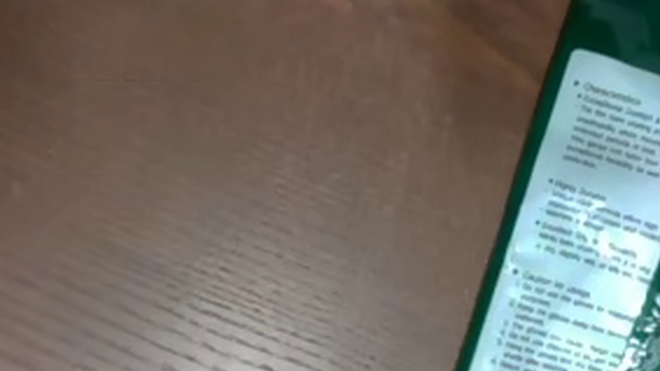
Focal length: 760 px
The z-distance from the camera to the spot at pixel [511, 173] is 26.3 cm.
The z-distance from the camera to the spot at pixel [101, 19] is 27.8 cm.
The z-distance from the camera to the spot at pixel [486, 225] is 26.5 cm.
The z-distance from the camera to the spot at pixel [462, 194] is 26.6 cm.
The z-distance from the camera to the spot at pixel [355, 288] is 27.2 cm.
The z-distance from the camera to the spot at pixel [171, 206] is 27.8 cm.
